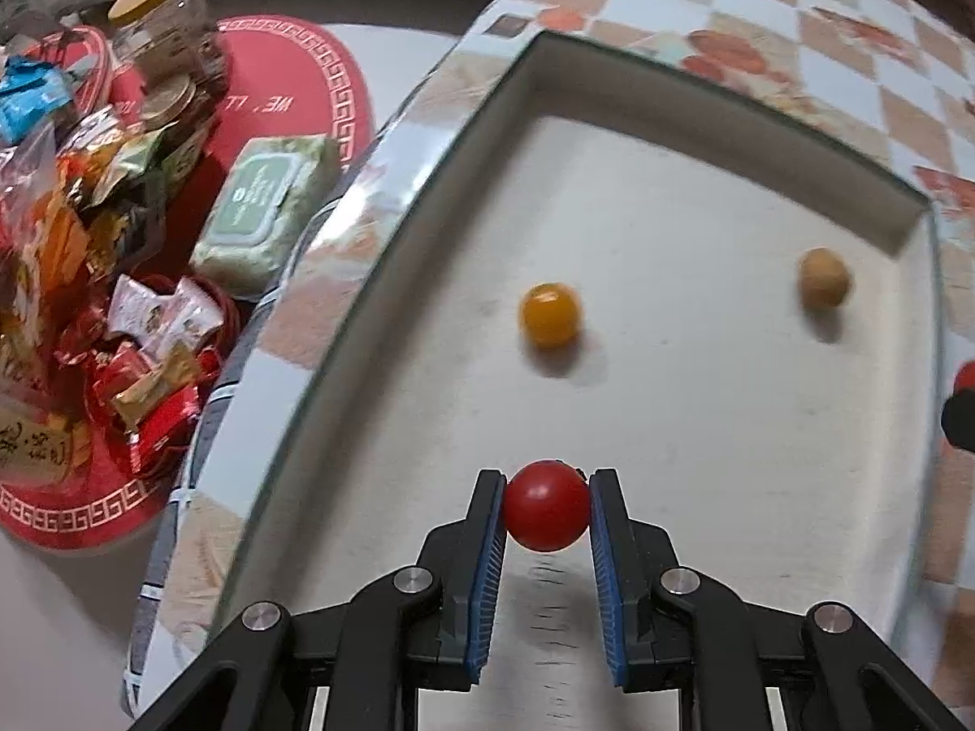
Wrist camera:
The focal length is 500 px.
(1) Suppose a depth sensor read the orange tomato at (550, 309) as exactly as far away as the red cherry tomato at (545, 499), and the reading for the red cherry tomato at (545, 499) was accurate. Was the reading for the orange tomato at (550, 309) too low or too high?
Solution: Too low.
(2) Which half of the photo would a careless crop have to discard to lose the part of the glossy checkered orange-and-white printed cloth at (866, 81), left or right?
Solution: Right.
